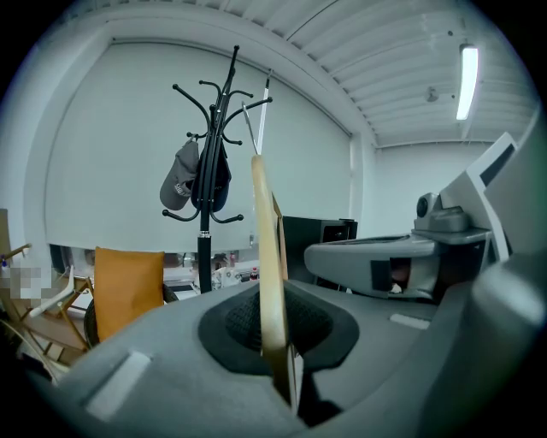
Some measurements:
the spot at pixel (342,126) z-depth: 174.3 centimeters
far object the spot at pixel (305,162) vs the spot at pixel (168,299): the spot at pixel (305,162)
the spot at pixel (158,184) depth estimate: 63.4 centimeters
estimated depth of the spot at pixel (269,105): 101.5 centimeters
